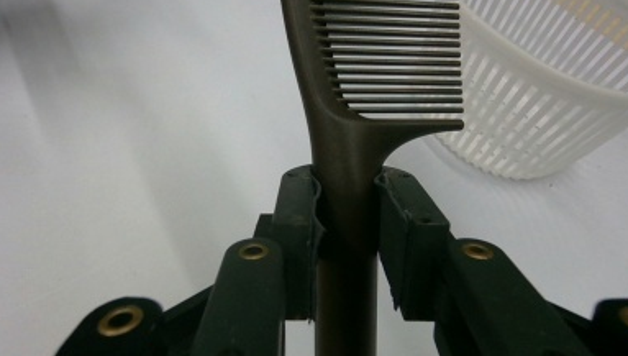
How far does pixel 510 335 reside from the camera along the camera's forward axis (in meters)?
0.05

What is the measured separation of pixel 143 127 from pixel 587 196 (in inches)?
12.16

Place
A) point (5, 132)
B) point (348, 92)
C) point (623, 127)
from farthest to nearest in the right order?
point (5, 132), point (623, 127), point (348, 92)

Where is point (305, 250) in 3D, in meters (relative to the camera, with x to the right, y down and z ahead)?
(-0.002, 0.014, 0.067)

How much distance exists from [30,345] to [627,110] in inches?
12.49

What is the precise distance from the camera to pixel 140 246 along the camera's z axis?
21.4 cm

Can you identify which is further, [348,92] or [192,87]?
[192,87]

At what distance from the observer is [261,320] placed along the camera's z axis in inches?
1.99

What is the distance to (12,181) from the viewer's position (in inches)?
9.13

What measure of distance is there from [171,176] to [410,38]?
19.5 cm

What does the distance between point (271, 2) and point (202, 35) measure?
72 millimetres

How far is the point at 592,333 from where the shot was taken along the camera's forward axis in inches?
2.19

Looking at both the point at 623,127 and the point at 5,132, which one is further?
the point at 5,132

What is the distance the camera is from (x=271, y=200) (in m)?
0.23

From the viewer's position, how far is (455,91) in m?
0.09

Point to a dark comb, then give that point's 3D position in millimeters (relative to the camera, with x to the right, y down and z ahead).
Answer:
[379, 69], at (15, -25, 82)

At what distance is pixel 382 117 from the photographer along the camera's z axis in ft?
0.27

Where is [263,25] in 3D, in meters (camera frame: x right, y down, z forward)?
(-0.044, -0.133, 0.308)

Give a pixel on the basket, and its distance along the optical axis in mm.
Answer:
(561, 94), 163 mm
